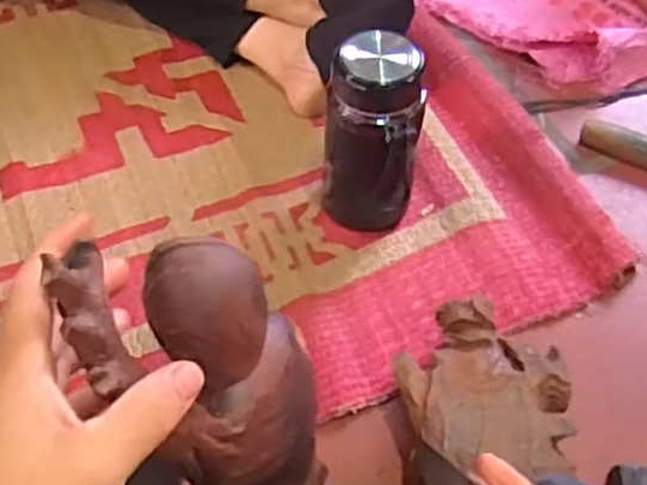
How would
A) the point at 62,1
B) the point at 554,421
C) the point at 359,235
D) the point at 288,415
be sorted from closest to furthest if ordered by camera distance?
the point at 288,415, the point at 554,421, the point at 359,235, the point at 62,1

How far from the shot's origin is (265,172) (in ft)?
3.025

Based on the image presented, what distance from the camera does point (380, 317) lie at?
80.4 cm

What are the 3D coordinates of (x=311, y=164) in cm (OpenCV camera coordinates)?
(-1.4, -9.1, 93.0)

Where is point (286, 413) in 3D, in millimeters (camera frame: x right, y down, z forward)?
(-18, 84, 399)

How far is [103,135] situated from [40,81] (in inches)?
4.87

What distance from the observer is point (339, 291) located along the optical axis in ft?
2.691

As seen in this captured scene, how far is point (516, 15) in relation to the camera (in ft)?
3.460

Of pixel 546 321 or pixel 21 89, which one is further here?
pixel 21 89

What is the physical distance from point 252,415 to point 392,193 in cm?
46.7

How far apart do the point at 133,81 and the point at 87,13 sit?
0.496 ft

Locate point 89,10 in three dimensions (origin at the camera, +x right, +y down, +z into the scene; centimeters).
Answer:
(-31.5, -31.4, 108.0)

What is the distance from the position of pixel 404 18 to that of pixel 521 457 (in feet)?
1.572

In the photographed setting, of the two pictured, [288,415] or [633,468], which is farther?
[633,468]

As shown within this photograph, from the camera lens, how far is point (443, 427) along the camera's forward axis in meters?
0.637

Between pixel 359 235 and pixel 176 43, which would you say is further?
pixel 176 43

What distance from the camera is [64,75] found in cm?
100.0

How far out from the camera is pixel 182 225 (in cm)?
86.9

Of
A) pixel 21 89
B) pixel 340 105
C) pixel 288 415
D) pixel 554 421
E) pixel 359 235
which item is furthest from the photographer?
pixel 21 89

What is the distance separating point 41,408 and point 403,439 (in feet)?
1.613

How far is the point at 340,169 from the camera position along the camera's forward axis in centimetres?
83.0

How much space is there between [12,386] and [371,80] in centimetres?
52.3

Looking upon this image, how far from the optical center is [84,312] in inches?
12.03
